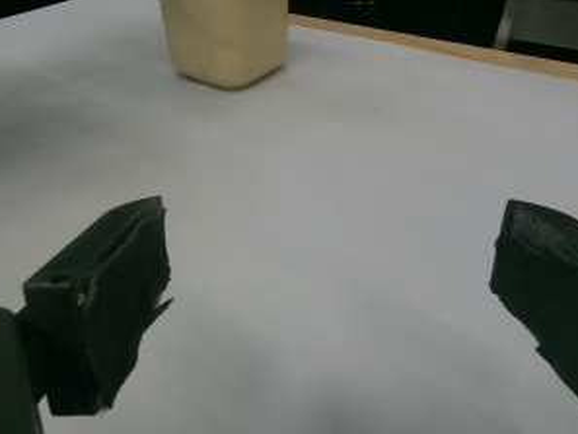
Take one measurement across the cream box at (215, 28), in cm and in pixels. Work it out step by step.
Physical size ≈ 9.9 cm
Edges: (164, 28), (287, 28)
Size in the image = 287 − 164 = 123 px
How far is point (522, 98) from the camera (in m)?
0.328
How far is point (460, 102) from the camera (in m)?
0.326
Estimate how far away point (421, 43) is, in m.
0.480
